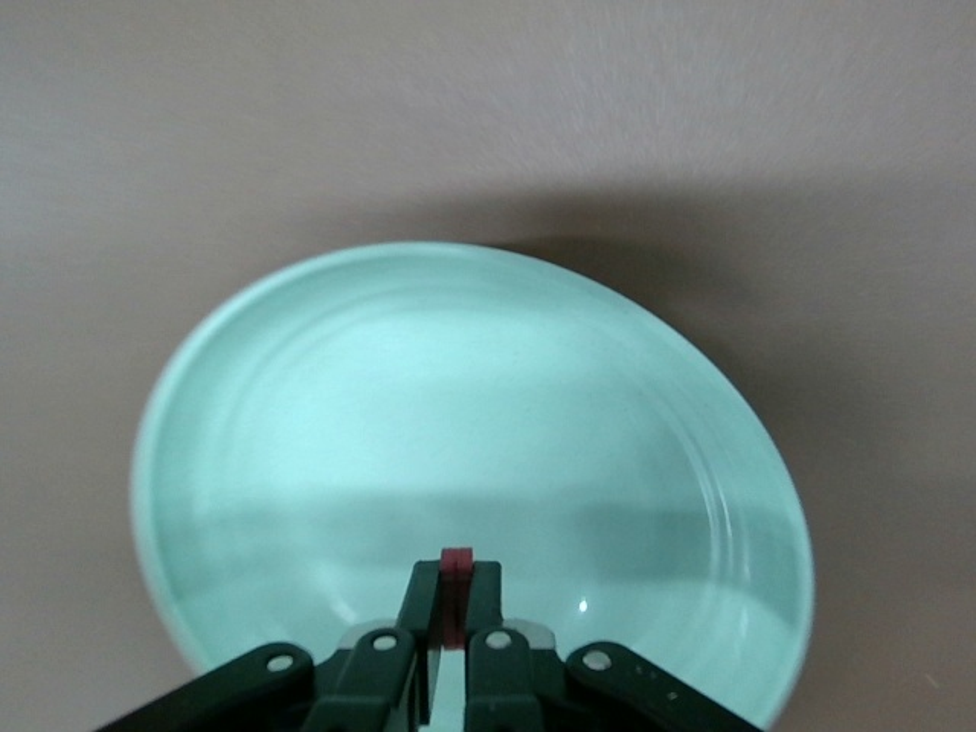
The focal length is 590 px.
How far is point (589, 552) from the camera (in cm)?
18.2
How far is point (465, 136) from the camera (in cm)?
15.6
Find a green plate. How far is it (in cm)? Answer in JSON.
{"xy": [305, 397], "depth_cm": 18.0}
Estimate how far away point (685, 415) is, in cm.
15.4
